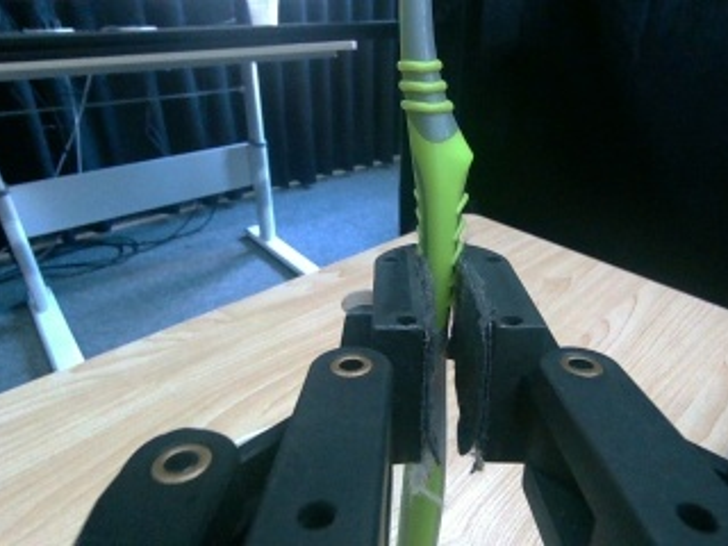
> Measure how far the point at [283, 176] and the toothbrush at [435, 192] are from each other. [cm]
Going straight from the point at [283, 176] to the toothbrush at [435, 192] covers 226 centimeters.
> Between the point at [183, 246] and the point at [592, 315], how far is it in cm?
The distance separating the point at [592, 315] and the point at [183, 246] is roughly 167 centimeters.
> Please tell me the depth of the toothbrush at [435, 192] as seen from the camera. [cm]
The depth of the toothbrush at [435, 192] is 9 centimeters.
> Depth comparison between the point at [283, 242] and the point at [28, 335]: which is farther?
Between the point at [283, 242] and the point at [28, 335], the more distant from the lens is the point at [283, 242].
> Is the point at [183, 246] at a shallower depth than the point at [283, 176]?
Yes.
> Quick one: depth of the point at [592, 315] in cm?
The point at [592, 315] sits 44 centimeters from the camera.
